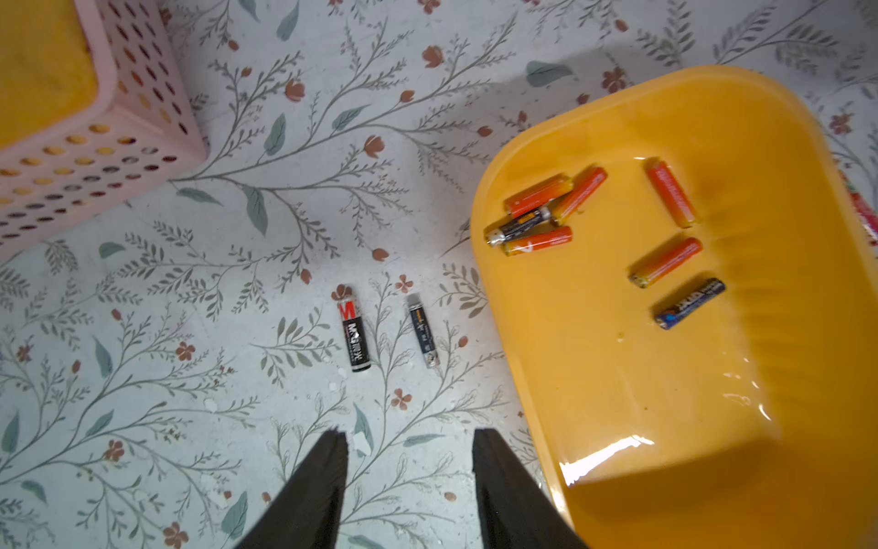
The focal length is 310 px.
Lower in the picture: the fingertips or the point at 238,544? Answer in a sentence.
In the picture, the point at 238,544 appears lower than the fingertips.
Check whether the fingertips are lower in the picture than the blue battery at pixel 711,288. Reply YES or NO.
YES.
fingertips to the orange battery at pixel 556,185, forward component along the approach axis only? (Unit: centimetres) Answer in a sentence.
The approach depth from the fingertips to the orange battery at pixel 556,185 is about 14.4 centimetres.
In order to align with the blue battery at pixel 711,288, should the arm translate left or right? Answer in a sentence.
Relative to the gripper, the blue battery at pixel 711,288 is on the right.
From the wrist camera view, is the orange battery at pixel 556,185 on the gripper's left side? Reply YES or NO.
NO
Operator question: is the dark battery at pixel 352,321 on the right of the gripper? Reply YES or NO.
NO
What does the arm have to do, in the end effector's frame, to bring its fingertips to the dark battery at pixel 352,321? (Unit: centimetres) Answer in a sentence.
In the gripper's frame, the offset from the fingertips to the dark battery at pixel 352,321 is 4.6 centimetres to the left, 3.6 centimetres down and 11.2 centimetres forward.
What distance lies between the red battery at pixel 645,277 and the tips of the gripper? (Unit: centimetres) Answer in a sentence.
The distance from the fingertips to the red battery at pixel 645,277 is 18.1 centimetres.
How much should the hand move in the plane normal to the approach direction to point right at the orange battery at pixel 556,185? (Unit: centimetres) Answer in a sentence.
The alignment correction needed for the orange battery at pixel 556,185 in the tool frame is 9.1 centimetres to the right and 4.3 centimetres up.
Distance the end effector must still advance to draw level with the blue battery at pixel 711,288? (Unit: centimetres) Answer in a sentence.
In the gripper's forward direction, the gap from the tips to the blue battery at pixel 711,288 measures 10.2 centimetres.
